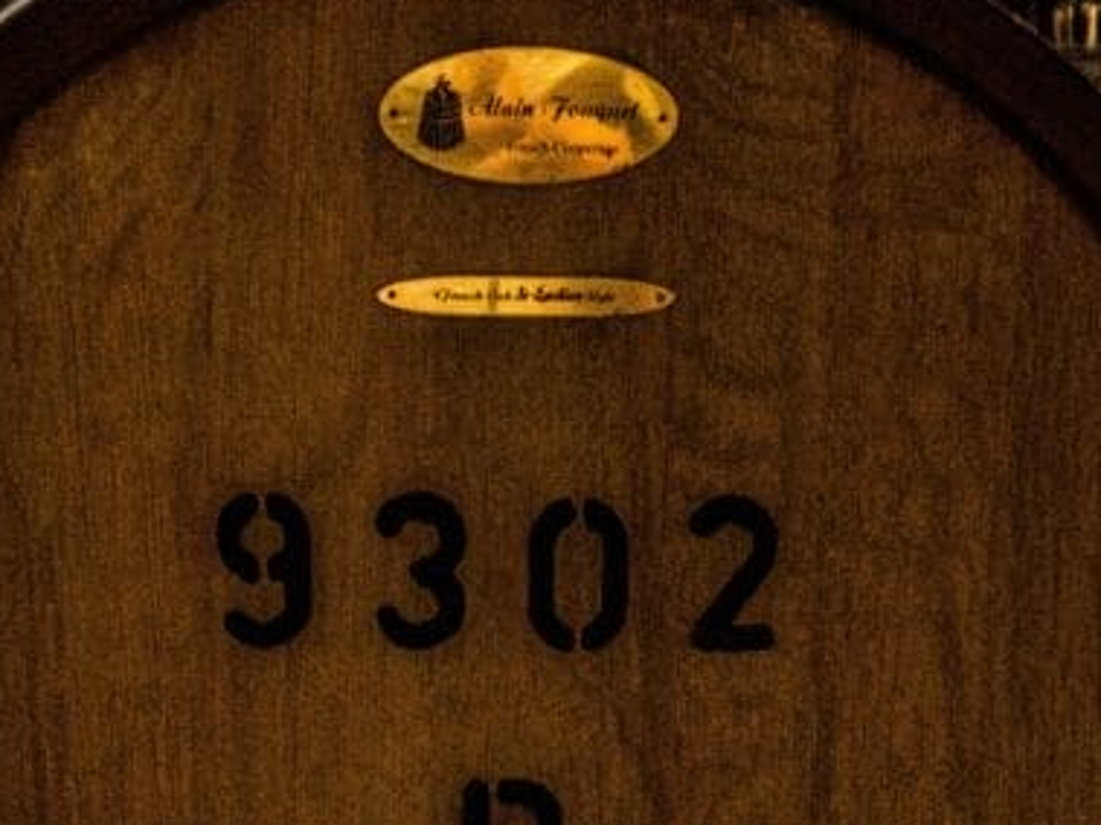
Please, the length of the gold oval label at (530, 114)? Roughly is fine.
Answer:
4 in.
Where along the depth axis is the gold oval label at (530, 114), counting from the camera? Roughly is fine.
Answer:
31 in or so.
